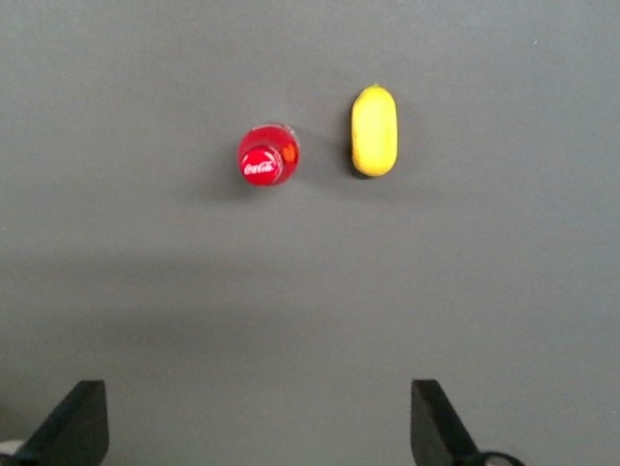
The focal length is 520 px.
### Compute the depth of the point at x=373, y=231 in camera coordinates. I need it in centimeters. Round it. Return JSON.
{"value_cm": 56}

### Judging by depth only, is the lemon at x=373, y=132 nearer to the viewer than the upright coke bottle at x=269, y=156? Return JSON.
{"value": false}

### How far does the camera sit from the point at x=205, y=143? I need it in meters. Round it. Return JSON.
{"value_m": 0.53}

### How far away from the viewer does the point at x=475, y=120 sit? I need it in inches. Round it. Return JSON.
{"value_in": 21}

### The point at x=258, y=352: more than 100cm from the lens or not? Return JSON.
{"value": false}

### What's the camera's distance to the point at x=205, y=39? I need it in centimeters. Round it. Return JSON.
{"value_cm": 51}

